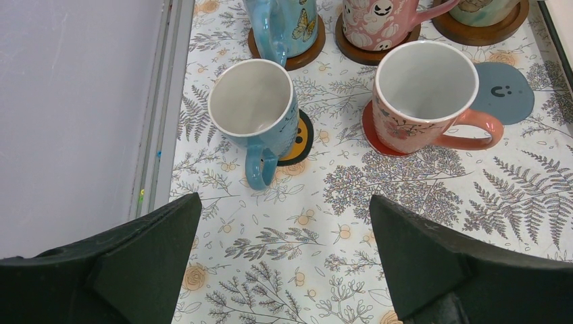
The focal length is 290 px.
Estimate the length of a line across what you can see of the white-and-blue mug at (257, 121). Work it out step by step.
Actual span ≈ 7.1 cm
Edge pixels: (228, 139), (297, 99)
Span in pixels = √((297 − 228)² + (139 − 99)²) = 80 px
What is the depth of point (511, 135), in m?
0.317
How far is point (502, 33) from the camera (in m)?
0.350
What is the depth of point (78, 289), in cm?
6.4
